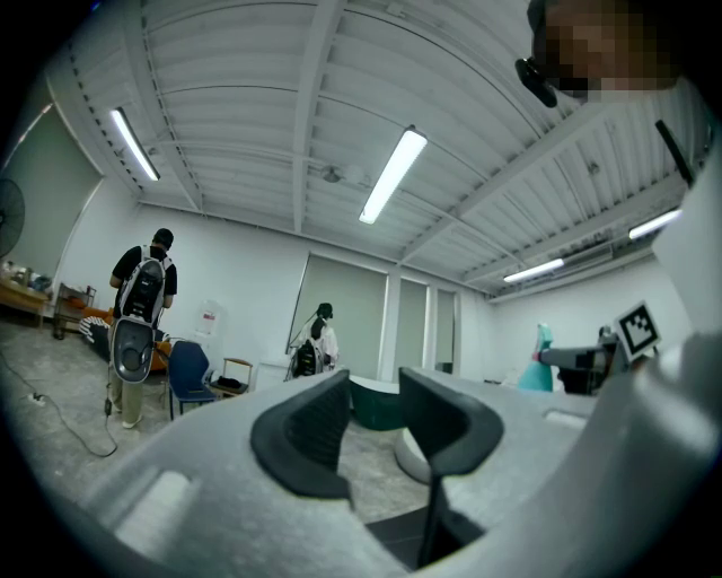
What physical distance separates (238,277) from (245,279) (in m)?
0.120

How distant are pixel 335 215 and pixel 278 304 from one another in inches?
63.67

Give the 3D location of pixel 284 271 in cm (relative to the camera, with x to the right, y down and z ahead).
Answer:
(-136.7, -21.1, 261.0)

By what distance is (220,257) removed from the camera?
223.9cm

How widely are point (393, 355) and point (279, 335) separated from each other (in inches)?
73.18

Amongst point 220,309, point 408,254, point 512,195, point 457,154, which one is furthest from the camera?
point 408,254

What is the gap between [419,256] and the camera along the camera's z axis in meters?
3.247

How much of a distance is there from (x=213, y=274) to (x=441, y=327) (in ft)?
14.307

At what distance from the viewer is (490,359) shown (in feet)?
11.705

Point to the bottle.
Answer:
[538,367]

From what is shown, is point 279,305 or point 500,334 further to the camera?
point 500,334

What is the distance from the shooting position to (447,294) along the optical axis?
3.764 m

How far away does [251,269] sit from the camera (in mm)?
2404

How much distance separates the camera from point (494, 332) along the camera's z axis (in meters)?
3.885

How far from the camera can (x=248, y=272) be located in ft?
7.804

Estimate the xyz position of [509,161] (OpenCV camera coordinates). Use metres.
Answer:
(1.395, -1.219, 1.183)

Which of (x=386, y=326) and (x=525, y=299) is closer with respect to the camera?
(x=386, y=326)

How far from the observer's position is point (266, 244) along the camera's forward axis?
259.7 cm
